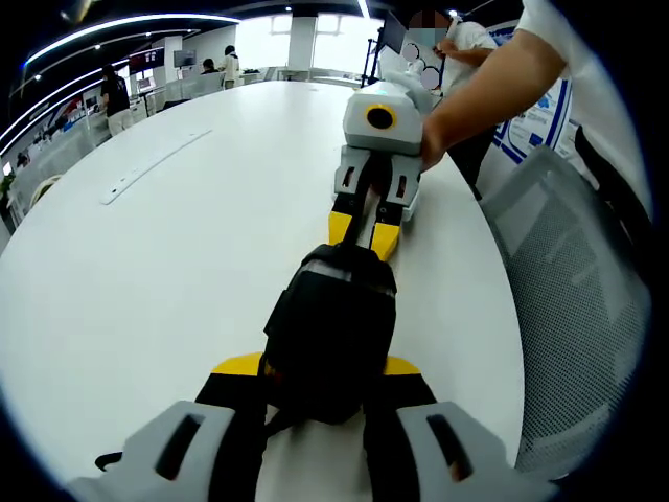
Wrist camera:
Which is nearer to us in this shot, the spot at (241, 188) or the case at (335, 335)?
the case at (335, 335)
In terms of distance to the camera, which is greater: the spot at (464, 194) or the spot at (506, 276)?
the spot at (464, 194)
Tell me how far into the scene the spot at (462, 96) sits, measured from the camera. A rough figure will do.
roughly 8 in
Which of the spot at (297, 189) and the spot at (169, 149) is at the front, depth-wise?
the spot at (297, 189)
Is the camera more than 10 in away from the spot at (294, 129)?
yes
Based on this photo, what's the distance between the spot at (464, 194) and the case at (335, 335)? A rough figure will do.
roughly 15 in
